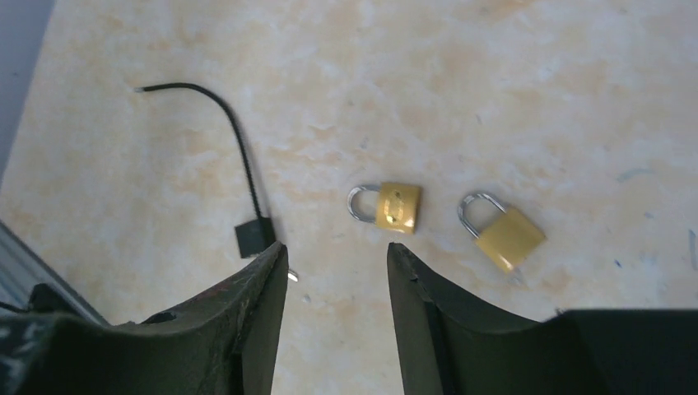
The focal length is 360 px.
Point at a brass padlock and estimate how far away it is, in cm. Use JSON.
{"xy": [512, 236], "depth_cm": 24.3}
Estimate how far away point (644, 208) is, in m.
0.225
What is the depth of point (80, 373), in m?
0.035
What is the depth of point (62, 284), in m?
0.453
